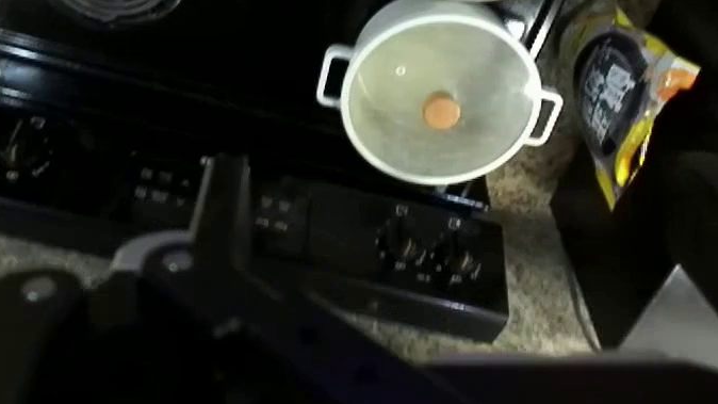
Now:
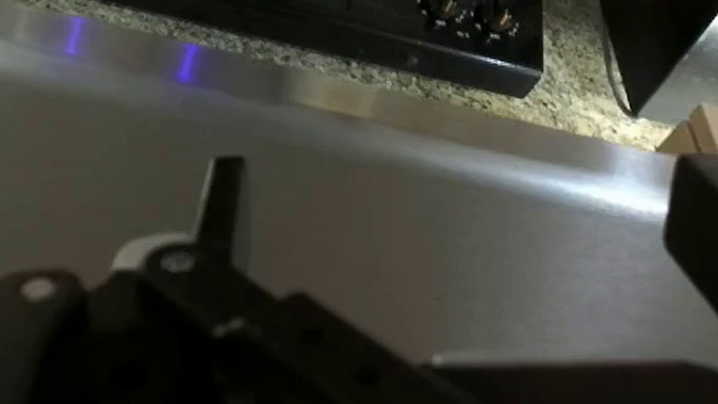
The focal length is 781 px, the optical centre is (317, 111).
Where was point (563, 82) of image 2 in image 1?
[530, 322]
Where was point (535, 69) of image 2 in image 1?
[500, 313]
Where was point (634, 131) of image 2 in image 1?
hidden
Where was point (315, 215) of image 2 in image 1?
out of view
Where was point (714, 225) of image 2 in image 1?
on the gripper
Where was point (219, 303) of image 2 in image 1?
on the gripper
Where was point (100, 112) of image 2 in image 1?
out of view
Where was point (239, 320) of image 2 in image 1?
on the gripper
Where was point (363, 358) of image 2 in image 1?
on the gripper
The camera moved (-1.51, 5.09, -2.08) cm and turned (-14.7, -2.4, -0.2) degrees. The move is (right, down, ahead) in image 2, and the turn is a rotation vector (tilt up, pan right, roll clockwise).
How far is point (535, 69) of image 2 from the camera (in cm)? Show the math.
Match in image 1: (500, 313)
Lens distortion: small
Corrected for the turn = (500, 313) rotated by (14.7, 2.4, 0.2) degrees = (528, 110)
Shift in y = 110 - 69 = 41 px
Pixels from centre = 110 - 111 = -1 px
Depth = (focal length * move down - pixels from centre * move ahead) / shift = (781 * 5.09 - (-1) * (-2.08)) / 41 = (3975.29 - 2.08) / 41 = 3973.21 / 41 = 96.9 cm
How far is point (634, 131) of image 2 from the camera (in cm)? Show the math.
Match in image 1: hidden, so can't triangulate
Estimated depth ≈ 100.7 cm
